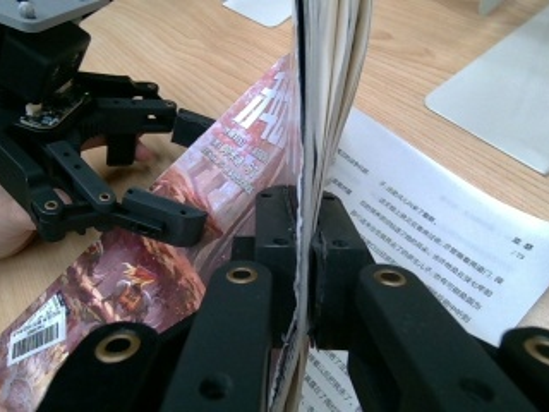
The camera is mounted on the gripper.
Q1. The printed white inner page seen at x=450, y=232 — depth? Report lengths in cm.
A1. 19.1 centimeters

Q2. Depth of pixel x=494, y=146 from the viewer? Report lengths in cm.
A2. 20.9 centimeters

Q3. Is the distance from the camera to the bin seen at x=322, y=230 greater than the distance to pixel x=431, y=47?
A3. not in the image

